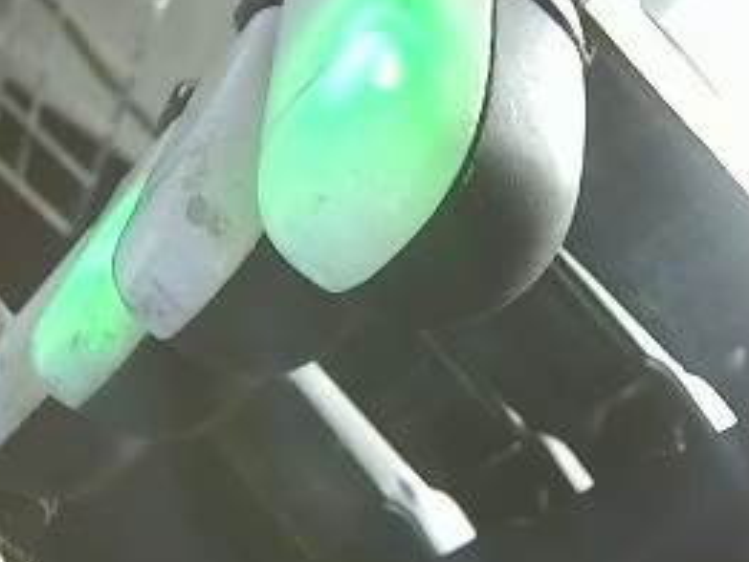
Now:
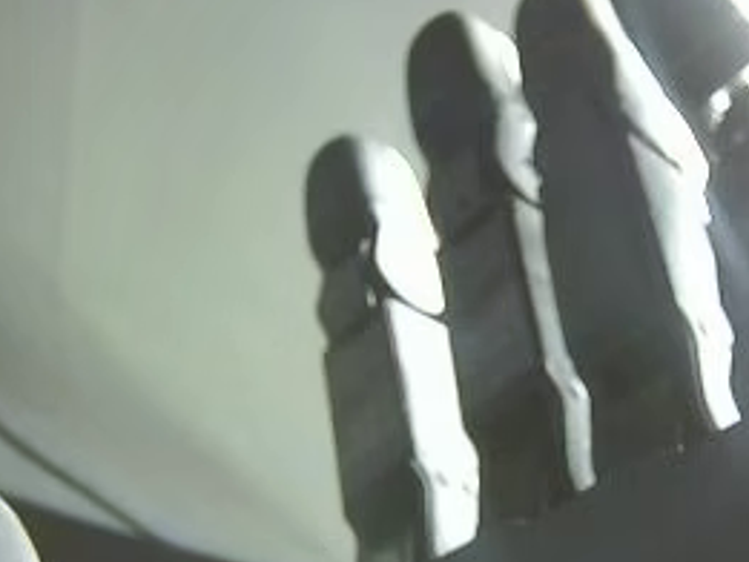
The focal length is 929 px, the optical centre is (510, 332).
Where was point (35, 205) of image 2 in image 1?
out of view
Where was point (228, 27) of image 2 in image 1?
out of view
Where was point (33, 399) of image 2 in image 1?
out of view
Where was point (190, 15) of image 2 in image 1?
out of view
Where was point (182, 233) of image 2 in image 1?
out of view
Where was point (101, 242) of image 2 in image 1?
out of view
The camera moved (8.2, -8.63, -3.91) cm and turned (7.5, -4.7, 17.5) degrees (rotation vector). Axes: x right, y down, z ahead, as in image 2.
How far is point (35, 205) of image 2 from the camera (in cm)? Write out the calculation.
In image 1: out of view, so can't triangulate
Estimated depth ≈ 45.5 cm
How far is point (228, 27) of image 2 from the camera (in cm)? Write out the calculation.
In image 1: out of view, so can't triangulate
Estimated depth ≈ 39.7 cm
